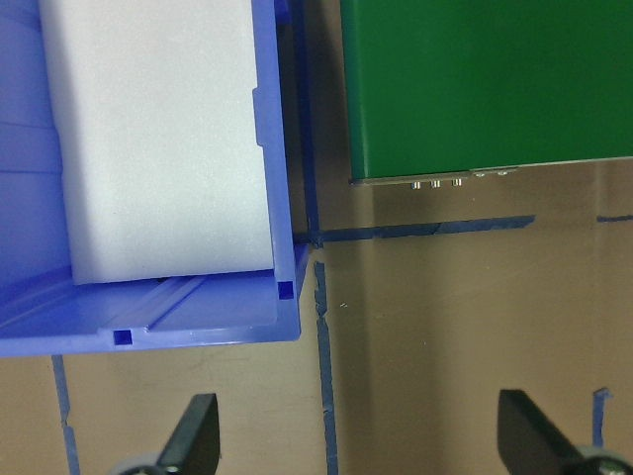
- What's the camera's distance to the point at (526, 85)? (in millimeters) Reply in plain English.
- From where the picture was taken, the point at (526, 85) is about 300 millimeters away.
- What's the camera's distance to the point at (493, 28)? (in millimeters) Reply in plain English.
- From where the picture was taken, the point at (493, 28) is about 296 millimeters away.
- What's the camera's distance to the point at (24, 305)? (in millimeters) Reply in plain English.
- From where the picture was taken, the point at (24, 305) is about 309 millimeters away.
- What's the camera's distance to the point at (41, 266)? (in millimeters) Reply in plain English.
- From where the picture was taken, the point at (41, 266) is about 330 millimeters away.
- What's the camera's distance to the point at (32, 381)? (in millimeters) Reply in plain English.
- From where the picture was taken, the point at (32, 381) is about 419 millimeters away.
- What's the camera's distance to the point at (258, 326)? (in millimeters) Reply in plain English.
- From where the picture was taken, the point at (258, 326) is about 259 millimeters away.
